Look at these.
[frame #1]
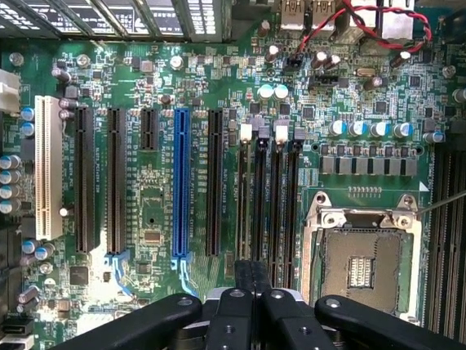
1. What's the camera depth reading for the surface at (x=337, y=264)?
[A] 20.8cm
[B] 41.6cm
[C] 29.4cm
[A] 20.8cm
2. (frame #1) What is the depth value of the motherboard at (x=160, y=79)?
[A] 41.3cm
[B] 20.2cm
[B] 20.2cm
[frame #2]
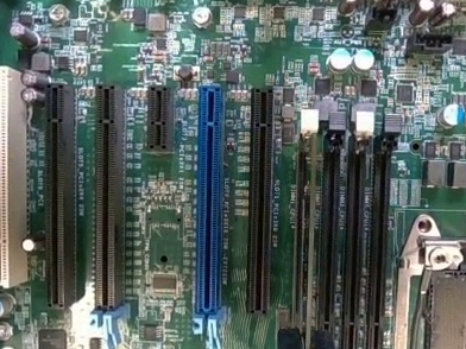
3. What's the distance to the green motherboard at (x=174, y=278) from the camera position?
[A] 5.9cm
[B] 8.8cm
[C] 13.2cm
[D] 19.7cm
[D] 19.7cm
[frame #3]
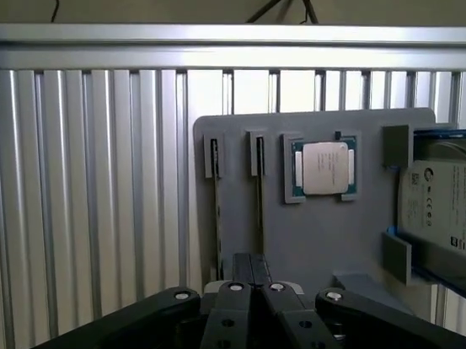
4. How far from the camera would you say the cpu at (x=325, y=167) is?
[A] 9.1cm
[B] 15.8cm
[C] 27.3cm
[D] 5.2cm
[C] 27.3cm
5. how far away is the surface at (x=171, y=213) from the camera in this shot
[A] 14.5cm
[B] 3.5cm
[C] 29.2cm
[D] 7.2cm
[C] 29.2cm
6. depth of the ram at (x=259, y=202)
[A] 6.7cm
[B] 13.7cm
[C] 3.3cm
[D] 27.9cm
[D] 27.9cm
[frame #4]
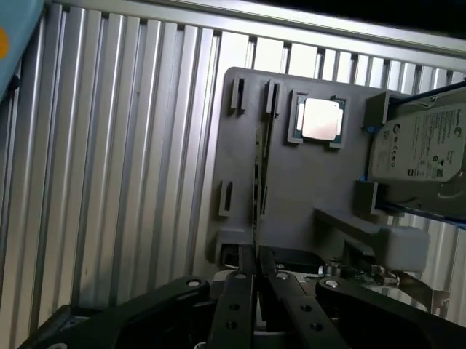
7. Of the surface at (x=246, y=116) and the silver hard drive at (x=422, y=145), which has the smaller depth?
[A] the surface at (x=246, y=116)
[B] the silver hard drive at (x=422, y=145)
[B] the silver hard drive at (x=422, y=145)
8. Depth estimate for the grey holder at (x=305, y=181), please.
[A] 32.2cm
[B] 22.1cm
[A] 32.2cm
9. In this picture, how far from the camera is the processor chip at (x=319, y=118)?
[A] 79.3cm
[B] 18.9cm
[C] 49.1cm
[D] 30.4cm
[D] 30.4cm
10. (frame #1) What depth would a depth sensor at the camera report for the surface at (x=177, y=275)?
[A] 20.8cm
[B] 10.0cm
[A] 20.8cm
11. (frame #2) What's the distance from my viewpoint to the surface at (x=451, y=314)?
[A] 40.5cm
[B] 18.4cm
[B] 18.4cm
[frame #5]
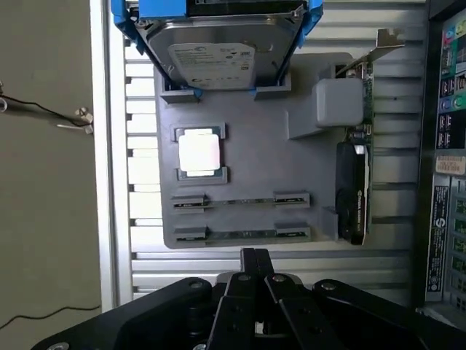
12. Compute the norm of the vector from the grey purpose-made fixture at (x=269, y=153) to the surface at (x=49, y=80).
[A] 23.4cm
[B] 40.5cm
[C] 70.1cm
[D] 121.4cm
[D] 121.4cm
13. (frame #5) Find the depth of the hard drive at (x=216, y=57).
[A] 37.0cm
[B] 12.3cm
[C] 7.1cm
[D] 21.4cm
[D] 21.4cm
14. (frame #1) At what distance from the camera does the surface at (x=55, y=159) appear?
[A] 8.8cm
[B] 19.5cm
[B] 19.5cm
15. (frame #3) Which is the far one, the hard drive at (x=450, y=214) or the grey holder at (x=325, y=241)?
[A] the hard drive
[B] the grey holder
[B] the grey holder
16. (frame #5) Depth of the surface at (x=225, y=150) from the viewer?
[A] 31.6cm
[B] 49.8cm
[A] 31.6cm
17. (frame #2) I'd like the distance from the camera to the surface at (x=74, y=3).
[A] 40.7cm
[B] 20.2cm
[B] 20.2cm
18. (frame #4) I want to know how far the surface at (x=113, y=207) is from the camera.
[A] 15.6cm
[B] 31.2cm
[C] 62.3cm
[B] 31.2cm
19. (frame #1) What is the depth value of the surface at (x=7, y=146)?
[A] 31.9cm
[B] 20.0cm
[B] 20.0cm
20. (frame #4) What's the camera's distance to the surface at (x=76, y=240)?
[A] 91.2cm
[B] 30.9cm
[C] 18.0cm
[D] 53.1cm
[B] 30.9cm
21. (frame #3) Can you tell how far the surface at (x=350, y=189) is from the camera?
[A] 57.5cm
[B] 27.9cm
[B] 27.9cm
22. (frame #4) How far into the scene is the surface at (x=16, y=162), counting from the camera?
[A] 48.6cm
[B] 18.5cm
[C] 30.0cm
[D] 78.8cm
[C] 30.0cm
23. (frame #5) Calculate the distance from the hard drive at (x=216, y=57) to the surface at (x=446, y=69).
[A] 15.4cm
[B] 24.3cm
[B] 24.3cm
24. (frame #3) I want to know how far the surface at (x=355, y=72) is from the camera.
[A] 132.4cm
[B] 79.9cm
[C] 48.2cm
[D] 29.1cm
[D] 29.1cm
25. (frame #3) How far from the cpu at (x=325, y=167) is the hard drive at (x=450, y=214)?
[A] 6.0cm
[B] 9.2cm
[B] 9.2cm
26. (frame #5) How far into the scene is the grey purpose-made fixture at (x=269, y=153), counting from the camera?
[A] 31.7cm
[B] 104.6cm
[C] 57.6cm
[A] 31.7cm
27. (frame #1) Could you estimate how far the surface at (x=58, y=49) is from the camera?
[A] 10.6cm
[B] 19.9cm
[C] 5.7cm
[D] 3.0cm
[B] 19.9cm
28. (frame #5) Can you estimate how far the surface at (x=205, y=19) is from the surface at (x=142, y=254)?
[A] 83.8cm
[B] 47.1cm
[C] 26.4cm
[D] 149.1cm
[C] 26.4cm
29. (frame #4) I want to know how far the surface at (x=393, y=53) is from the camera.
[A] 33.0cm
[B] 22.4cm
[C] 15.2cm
[A] 33.0cm
